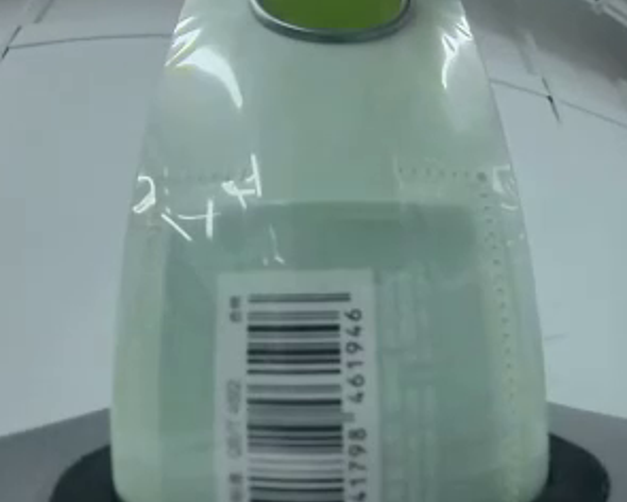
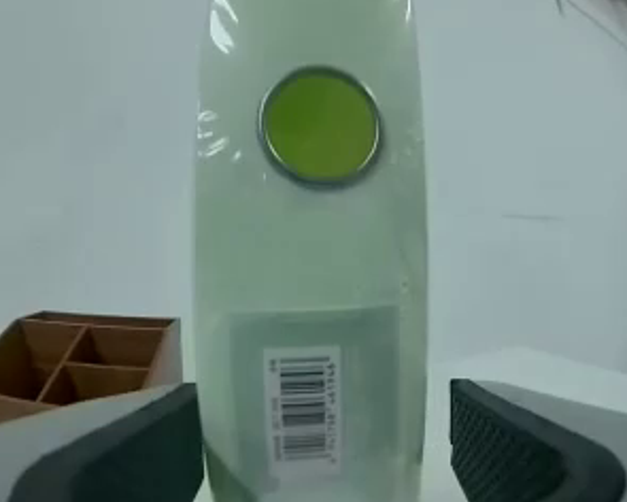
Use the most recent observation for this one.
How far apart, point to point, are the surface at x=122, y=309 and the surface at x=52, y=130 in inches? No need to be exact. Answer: About 15 in.
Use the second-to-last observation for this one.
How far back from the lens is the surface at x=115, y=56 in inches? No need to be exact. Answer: About 39 in.
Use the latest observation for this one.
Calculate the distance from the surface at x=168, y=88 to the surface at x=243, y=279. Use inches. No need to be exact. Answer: About 27 in.
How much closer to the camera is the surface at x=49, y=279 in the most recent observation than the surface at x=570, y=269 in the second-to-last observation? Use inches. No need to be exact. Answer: 18 in.
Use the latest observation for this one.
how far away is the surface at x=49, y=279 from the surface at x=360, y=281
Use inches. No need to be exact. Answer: About 28 in.
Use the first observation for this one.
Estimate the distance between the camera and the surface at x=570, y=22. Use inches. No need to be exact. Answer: About 59 in.
